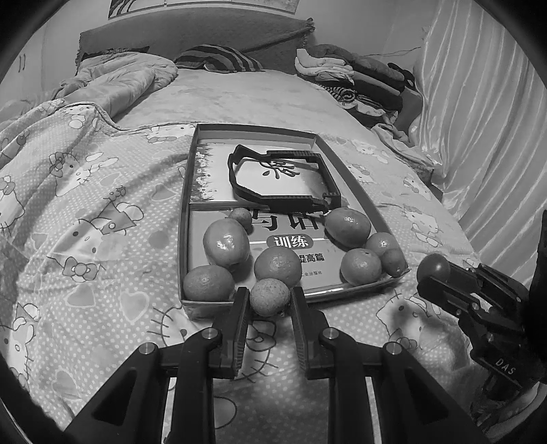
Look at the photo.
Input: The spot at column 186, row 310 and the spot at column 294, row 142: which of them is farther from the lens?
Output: Between the spot at column 186, row 310 and the spot at column 294, row 142, the more distant from the lens is the spot at column 294, row 142.
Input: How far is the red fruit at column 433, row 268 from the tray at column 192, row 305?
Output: The 3D distance between the red fruit at column 433, row 268 and the tray at column 192, row 305 comes to 175 mm.
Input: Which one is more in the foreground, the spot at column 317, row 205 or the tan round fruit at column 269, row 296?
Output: Out of the spot at column 317, row 205 and the tan round fruit at column 269, row 296, closest to the camera is the tan round fruit at column 269, row 296.
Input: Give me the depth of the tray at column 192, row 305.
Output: From the lens, the tray at column 192, row 305 is about 131 mm away.
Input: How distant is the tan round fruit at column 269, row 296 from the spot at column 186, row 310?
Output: The spot at column 186, row 310 and the tan round fruit at column 269, row 296 are 72 mm apart.
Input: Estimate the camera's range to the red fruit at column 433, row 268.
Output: From where the picture was taken, the red fruit at column 433, row 268 is about 118 mm away.
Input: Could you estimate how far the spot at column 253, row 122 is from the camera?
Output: The spot at column 253, row 122 is at a depth of 423 mm.
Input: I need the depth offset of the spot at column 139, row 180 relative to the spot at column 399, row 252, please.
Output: Along the viewing axis, the spot at column 139, row 180 lies beyond the spot at column 399, row 252 by 35 mm.
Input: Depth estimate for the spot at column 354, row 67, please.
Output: Along the camera's viewing axis, the spot at column 354, row 67 is 1124 mm out.
